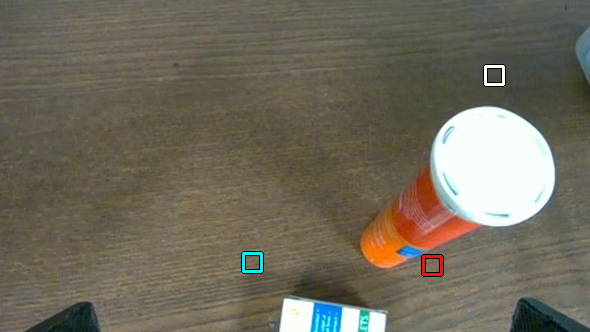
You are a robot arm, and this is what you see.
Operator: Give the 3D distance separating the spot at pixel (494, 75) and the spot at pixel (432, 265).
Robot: 14.0 centimetres
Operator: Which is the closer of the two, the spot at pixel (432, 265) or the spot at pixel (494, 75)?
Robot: the spot at pixel (432, 265)
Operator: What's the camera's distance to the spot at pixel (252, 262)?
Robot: 23.8 centimetres
